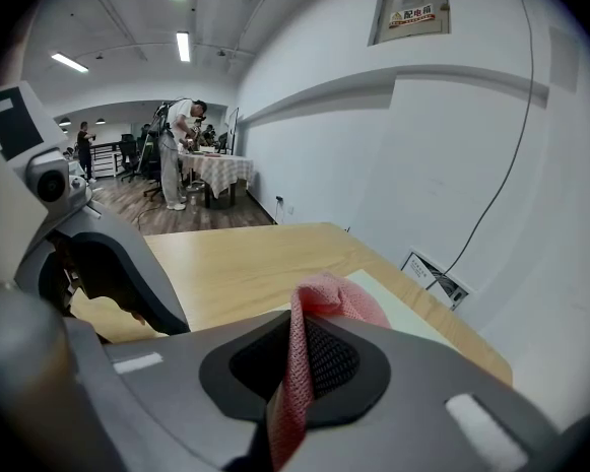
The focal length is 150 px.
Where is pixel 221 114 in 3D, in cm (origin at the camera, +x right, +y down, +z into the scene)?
(-216.9, -356.6, 353.3)

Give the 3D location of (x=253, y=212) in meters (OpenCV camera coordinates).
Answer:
(-0.630, -0.351, 2.252)

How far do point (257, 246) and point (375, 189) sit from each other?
2.167ft

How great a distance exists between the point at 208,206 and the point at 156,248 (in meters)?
2.193

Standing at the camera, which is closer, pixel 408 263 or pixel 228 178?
pixel 408 263

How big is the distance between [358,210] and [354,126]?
1.845 feet

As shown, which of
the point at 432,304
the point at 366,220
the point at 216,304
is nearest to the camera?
the point at 216,304

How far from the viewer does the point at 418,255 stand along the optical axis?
535 millimetres

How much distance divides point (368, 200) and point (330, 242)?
0.507m

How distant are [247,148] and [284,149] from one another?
5.352 ft

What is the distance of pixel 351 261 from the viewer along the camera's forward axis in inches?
12.48

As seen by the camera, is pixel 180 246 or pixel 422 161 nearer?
pixel 180 246

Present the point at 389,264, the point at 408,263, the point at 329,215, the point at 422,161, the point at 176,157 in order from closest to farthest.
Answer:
the point at 389,264, the point at 422,161, the point at 408,263, the point at 329,215, the point at 176,157

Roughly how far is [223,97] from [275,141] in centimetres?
340.3

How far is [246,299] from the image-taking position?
0.194 m

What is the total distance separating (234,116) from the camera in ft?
8.851

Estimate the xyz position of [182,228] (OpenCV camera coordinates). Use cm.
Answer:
(-128.7, -7.7, 152.6)

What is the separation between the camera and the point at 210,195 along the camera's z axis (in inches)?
84.11

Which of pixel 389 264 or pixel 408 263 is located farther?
pixel 408 263

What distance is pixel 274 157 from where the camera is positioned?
1.786 meters

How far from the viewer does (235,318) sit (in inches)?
6.59

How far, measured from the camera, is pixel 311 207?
4.264 feet

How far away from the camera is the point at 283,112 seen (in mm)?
1489
